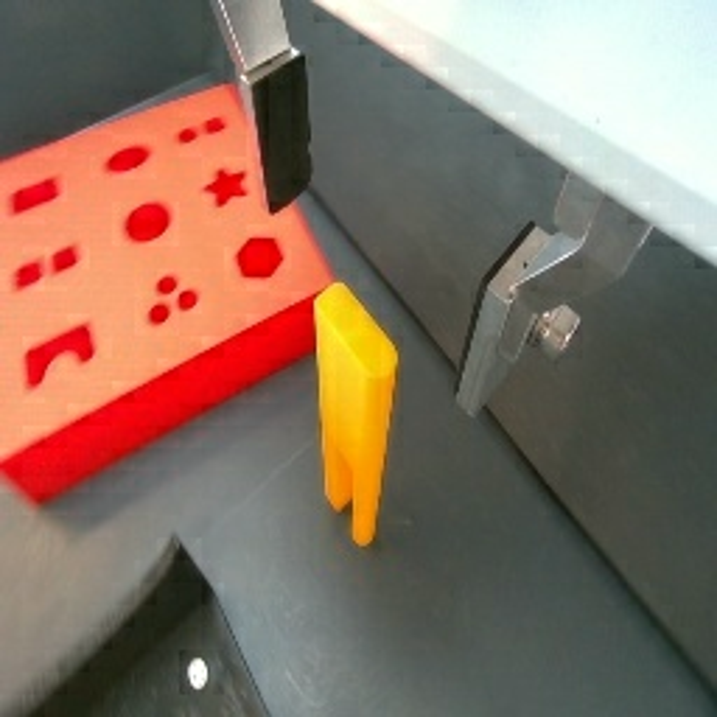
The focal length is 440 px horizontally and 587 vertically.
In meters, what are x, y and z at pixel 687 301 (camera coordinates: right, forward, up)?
(0.196, 0.251, 0.025)

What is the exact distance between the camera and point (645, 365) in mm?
263

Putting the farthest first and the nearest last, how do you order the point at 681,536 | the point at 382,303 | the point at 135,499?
the point at 382,303
the point at 135,499
the point at 681,536

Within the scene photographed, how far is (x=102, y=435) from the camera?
0.932 feet

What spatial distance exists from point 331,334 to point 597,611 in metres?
0.225

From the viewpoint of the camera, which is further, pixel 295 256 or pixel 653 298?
pixel 295 256

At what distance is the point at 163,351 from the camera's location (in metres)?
0.287

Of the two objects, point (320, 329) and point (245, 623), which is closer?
point (320, 329)

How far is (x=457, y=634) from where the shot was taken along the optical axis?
0.262 meters

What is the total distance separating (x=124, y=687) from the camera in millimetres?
240

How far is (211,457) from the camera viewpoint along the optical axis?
309 millimetres

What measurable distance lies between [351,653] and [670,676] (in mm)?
187

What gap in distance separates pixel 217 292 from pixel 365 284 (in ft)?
0.431

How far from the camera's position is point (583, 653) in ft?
0.846

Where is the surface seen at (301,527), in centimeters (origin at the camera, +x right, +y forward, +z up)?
(-3.2, 28.9, -8.4)

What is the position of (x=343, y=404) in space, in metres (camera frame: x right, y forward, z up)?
(-0.003, 0.196, -0.016)

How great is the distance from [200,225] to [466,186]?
0.207 metres

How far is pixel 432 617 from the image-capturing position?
0.872 feet

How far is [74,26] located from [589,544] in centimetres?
57.7

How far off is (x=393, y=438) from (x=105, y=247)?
0.793 feet

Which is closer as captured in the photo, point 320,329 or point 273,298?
point 320,329

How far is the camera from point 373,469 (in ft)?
0.698

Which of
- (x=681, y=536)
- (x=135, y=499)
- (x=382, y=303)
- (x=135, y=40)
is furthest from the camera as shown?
(x=135, y=40)
